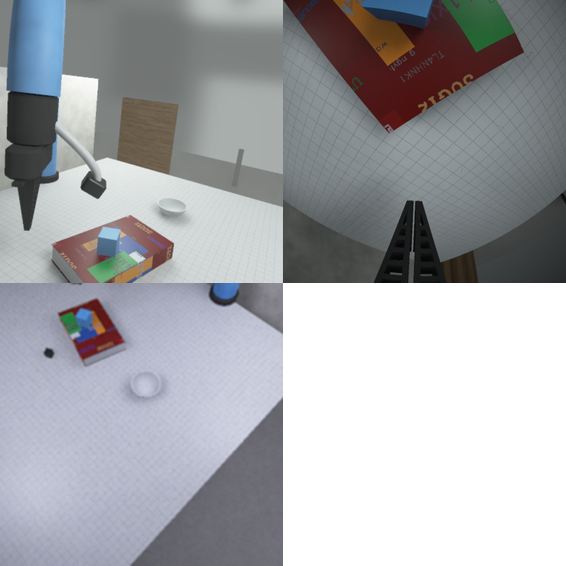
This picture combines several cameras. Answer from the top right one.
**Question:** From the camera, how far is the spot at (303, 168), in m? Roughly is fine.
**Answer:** 0.19

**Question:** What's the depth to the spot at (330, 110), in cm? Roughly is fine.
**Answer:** 15

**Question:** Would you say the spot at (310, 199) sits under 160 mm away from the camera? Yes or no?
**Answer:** no

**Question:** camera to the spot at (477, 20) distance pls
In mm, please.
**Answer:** 83

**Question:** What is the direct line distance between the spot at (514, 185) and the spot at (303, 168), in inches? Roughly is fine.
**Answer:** 13

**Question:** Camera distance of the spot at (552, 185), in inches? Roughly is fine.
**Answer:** 9

